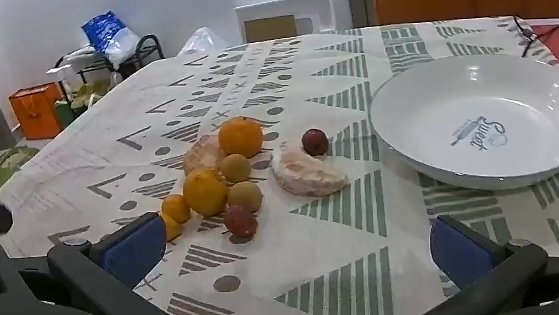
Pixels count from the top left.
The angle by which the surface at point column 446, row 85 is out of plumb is 51°.
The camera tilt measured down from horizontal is 33°.
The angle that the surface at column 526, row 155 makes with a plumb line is 86°.
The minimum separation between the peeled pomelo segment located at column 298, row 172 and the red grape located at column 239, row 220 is 4 centimetres.
